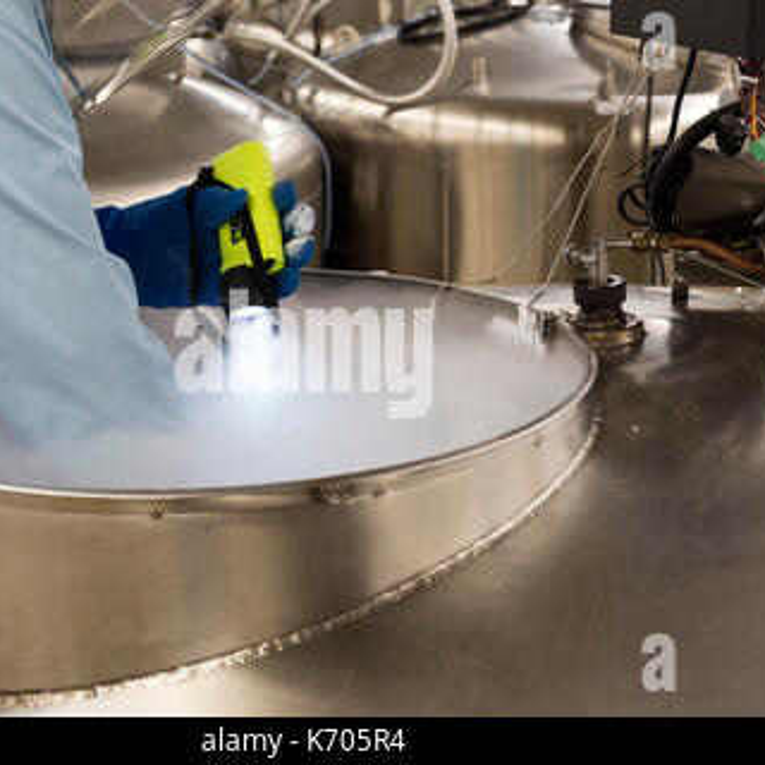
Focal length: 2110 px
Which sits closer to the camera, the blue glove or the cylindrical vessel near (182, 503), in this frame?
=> the cylindrical vessel
